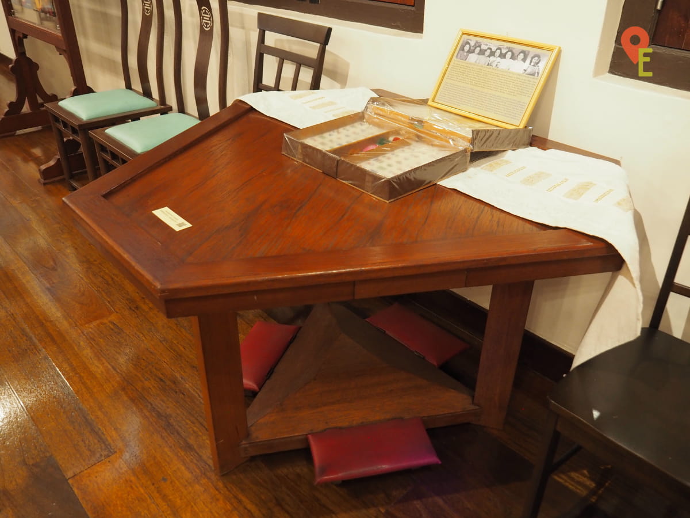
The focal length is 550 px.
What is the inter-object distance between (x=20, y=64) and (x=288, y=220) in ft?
10.3

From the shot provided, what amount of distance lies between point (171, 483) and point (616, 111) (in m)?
1.47

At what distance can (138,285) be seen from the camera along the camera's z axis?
0.96m

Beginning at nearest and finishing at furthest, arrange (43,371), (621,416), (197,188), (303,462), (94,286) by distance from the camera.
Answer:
(621,416) < (197,188) < (303,462) < (43,371) < (94,286)

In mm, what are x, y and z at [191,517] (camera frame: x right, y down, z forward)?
(-371, 625, 1332)

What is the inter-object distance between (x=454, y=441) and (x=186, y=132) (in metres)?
1.12

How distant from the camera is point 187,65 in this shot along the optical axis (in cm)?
285

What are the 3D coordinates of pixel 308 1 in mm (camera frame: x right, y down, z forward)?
(-139, -977, 2092)

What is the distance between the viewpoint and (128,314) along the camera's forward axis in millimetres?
2025

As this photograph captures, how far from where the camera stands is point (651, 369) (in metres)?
1.10

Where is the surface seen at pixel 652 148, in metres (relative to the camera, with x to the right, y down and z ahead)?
(0.74, -0.27, 1.33)

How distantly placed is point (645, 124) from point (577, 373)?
65cm

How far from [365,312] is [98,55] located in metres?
2.74

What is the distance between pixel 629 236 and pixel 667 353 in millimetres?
311

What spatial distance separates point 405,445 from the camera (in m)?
1.43

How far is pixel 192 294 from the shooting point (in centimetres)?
89

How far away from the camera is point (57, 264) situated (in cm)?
229

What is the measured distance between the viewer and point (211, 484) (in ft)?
4.64

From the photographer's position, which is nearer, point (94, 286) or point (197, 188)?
point (197, 188)

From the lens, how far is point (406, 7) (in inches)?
70.4

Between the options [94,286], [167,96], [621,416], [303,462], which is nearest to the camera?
[621,416]

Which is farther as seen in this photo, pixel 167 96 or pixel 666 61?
pixel 167 96
